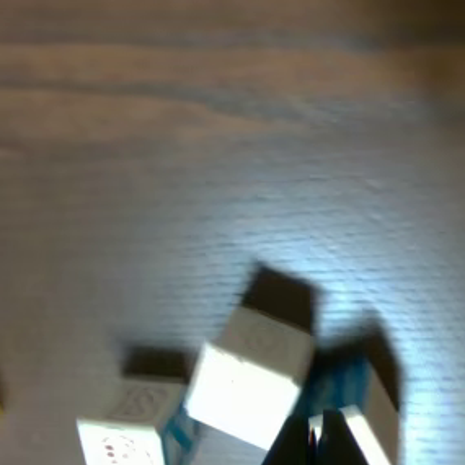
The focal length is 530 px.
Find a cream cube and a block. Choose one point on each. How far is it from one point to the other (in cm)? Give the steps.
Cream cube: at (137, 441), depth ~ 18.0 cm
Block: at (253, 363), depth ~ 15.9 cm
Difference in the image plane ~ 5.2 cm
Depth difference = 18.0 - 15.9 = 2.1 cm
Distance = sqrt(difference in the image plane**2 + depth difference**2) = sqrt(5.2**2 + 2.1**2) = 5.6 cm
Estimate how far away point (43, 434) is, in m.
0.228
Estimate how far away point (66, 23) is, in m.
0.161
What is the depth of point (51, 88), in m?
0.170
